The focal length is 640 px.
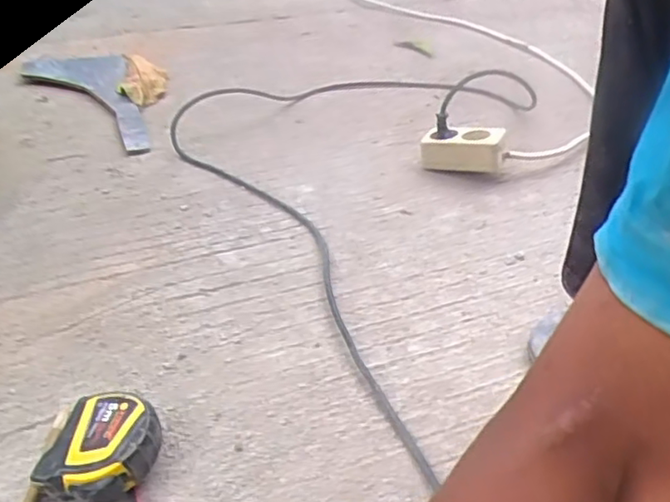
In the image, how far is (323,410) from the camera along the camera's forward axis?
521 mm

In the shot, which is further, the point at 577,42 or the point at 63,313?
the point at 577,42

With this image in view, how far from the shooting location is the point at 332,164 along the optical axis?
2.810ft

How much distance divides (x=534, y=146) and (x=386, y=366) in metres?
0.517

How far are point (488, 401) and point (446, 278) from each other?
160 millimetres

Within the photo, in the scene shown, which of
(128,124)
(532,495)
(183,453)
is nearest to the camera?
(532,495)

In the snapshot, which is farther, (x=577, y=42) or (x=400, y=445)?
(x=577, y=42)

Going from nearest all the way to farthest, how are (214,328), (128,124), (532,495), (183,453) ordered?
(532,495), (183,453), (214,328), (128,124)

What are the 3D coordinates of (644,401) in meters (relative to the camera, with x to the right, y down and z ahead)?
(0.086, 0.042, 0.177)

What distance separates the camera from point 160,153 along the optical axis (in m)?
0.872

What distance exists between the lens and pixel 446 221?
2.447 feet

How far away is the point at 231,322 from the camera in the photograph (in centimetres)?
60.4

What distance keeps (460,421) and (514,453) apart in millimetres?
336

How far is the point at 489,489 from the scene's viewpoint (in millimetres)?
187

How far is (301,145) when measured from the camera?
2.923 ft

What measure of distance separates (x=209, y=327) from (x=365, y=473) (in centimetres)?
21.1

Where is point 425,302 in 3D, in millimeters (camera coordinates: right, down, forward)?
(89, 51, 630)

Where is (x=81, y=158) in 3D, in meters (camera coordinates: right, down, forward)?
(-0.349, -0.128, 0.876)

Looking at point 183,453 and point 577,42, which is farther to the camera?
point 577,42

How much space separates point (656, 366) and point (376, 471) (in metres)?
0.335

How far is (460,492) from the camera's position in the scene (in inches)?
7.66

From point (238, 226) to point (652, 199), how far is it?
0.595 m

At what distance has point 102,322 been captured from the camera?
0.606 meters
